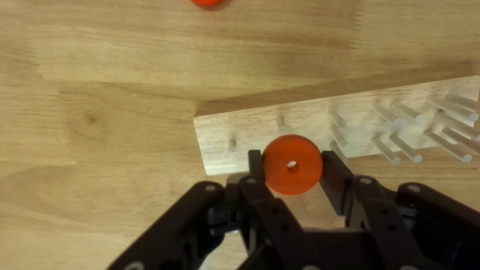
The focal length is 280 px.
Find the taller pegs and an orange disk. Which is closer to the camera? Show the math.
Taller pegs: at (408, 149), depth ~ 20.4 cm
Orange disk: at (281, 165), depth ~ 15.8 cm
Depths: 15.8 < 20.4
Closer: orange disk
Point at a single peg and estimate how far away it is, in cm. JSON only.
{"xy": [232, 145], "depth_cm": 22.0}
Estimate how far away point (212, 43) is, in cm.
20.4
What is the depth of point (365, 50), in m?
0.204
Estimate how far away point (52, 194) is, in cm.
25.7
